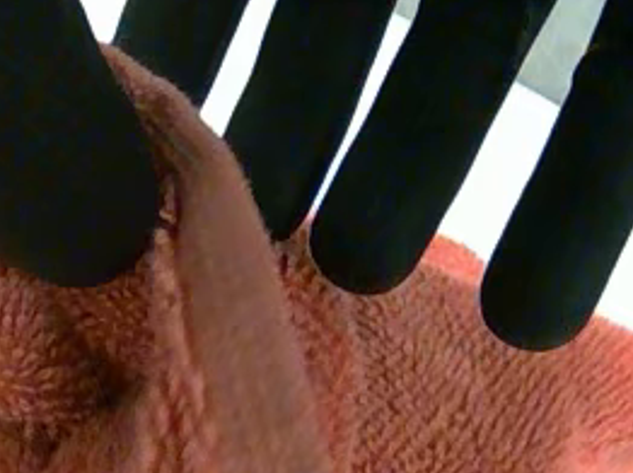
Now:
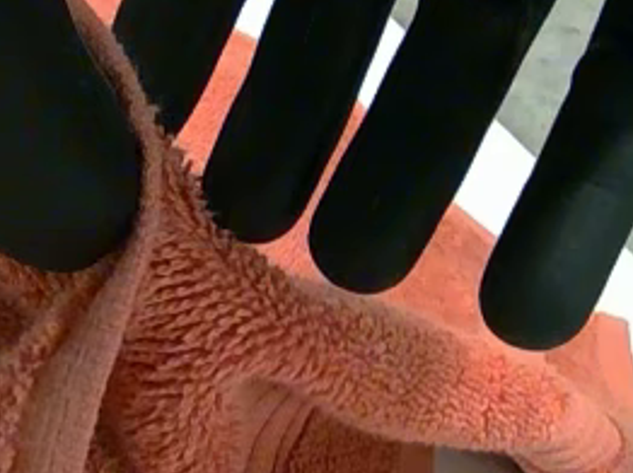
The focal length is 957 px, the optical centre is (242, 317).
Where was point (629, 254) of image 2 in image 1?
out of view
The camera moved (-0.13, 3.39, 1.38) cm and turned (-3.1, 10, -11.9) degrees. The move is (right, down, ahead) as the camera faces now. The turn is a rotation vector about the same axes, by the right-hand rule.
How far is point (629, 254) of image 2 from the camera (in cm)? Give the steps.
In image 1: out of view, so can't triangulate
Depth ≈ 60.0 cm
